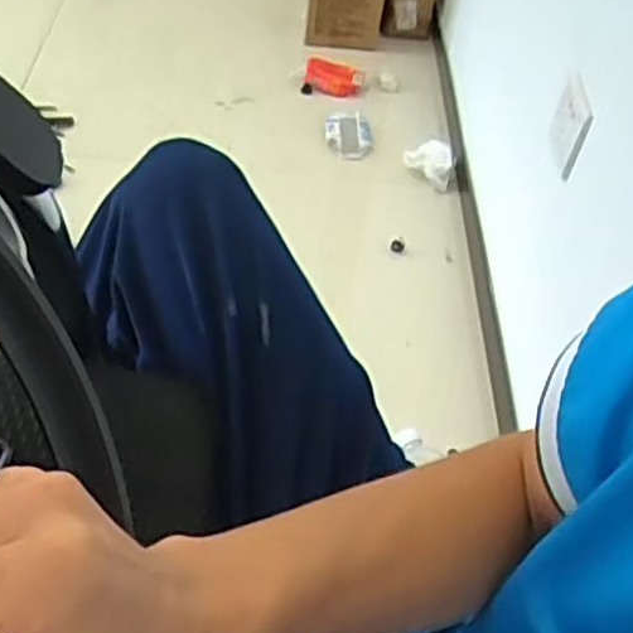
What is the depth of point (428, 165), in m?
1.31
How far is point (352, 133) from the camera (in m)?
1.40
